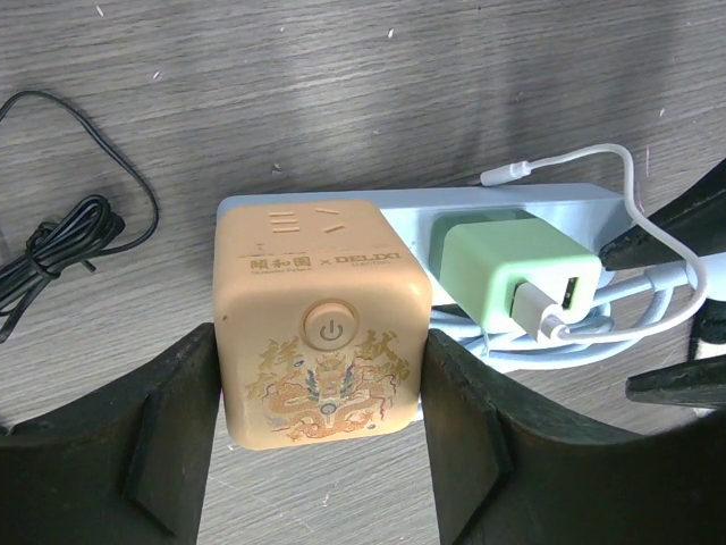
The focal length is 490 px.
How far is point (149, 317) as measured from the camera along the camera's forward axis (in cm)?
19.5

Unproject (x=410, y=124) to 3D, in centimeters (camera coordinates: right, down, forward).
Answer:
(2.0, -6.3, 21.1)

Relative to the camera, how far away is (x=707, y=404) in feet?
0.567

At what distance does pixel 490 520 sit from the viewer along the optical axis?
0.083 metres

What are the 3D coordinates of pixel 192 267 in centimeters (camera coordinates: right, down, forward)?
(-7.0, -0.2, 19.5)

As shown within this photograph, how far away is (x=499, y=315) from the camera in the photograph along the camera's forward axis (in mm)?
157

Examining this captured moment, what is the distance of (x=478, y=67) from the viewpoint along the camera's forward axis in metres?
0.214

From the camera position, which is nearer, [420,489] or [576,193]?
[576,193]

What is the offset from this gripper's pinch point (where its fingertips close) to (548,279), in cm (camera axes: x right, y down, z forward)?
(7.1, -1.6, 0.8)

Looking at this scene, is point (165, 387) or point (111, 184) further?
point (111, 184)

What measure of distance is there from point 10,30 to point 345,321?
0.140 metres

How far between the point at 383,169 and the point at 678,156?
7.17 inches

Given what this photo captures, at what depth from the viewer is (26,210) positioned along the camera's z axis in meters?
0.163

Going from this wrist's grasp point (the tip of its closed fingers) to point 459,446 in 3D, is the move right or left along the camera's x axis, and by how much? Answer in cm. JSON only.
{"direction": "right", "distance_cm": 3.3}

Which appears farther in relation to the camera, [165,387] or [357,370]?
[357,370]

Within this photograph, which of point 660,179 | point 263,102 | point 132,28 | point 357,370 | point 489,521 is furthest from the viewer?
point 660,179

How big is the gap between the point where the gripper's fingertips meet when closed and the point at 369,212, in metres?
0.041

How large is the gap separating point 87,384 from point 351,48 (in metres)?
0.172

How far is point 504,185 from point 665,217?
0.194 feet

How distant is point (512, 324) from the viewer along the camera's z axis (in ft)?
0.523

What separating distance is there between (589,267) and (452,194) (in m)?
0.059

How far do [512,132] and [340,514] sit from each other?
0.227m

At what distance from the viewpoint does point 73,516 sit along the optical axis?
0.058 m

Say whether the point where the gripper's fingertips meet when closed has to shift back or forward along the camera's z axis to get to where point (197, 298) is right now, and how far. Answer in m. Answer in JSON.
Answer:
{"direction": "forward", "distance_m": 0.052}

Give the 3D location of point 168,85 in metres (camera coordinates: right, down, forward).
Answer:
(-0.069, -0.066, 0.168)

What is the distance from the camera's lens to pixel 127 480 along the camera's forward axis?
0.074 m

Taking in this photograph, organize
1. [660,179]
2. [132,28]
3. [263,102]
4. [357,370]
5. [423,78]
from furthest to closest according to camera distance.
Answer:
1. [660,179]
2. [423,78]
3. [263,102]
4. [132,28]
5. [357,370]
